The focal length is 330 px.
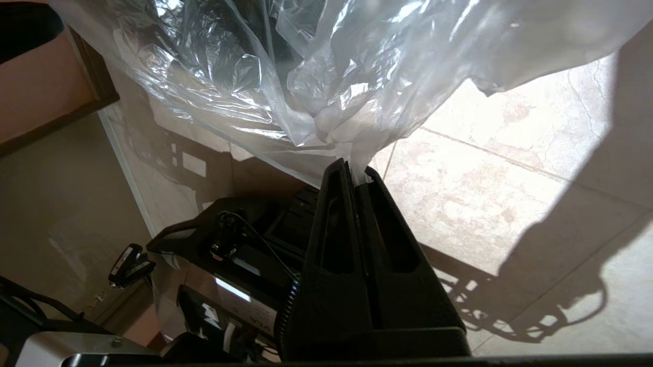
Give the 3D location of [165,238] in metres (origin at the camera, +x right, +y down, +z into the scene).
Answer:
(-0.252, 0.083, 0.513)

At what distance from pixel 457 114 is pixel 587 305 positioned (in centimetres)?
37.0

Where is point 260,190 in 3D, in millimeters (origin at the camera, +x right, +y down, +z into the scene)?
(-141, 12, 694)

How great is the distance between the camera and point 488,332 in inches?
25.57

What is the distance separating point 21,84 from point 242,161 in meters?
0.392

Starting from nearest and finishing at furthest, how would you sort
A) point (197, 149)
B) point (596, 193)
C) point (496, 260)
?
point (596, 193)
point (496, 260)
point (197, 149)

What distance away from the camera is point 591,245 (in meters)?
0.439

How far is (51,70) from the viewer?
23.72 inches

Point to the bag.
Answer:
(356, 67)

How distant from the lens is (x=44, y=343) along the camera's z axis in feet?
1.191

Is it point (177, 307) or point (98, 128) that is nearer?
point (177, 307)

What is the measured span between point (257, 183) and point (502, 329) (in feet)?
1.820

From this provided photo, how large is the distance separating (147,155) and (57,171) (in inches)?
7.11

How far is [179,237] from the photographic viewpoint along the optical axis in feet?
1.578

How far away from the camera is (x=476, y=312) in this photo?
24.70 inches

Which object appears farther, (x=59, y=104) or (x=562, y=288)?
(x=59, y=104)

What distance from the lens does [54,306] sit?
41.2 cm

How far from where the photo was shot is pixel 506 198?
1.481ft
